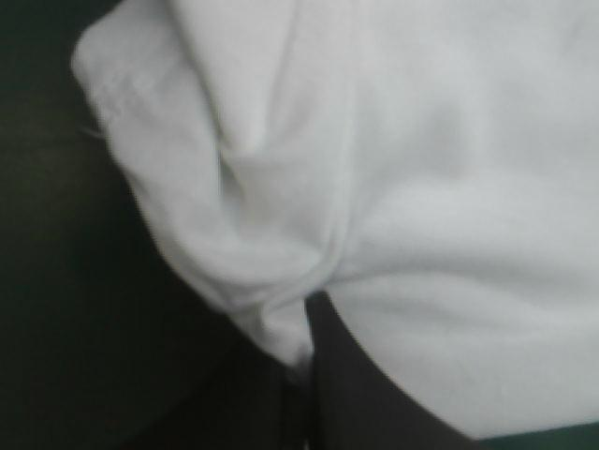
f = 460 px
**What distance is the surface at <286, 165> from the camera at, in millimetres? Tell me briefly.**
Close to 93 mm.

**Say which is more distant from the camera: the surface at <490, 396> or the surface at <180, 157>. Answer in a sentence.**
I think the surface at <490, 396>.

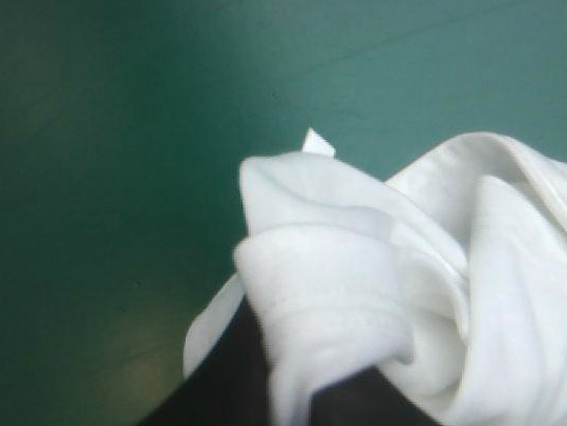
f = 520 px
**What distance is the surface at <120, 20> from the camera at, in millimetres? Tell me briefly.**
Close to 249 mm.

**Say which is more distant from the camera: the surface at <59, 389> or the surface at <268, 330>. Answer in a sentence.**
I think the surface at <59, 389>.

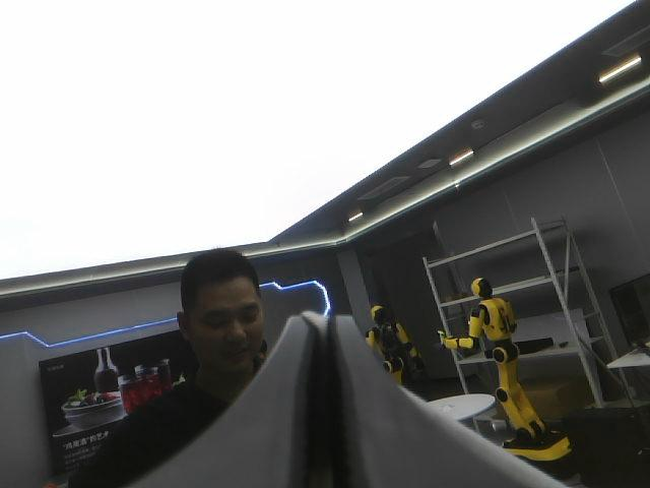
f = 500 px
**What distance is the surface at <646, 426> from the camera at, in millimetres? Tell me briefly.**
Close to 2974 mm.

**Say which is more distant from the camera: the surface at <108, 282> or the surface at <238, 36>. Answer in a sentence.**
I think the surface at <108, 282>.

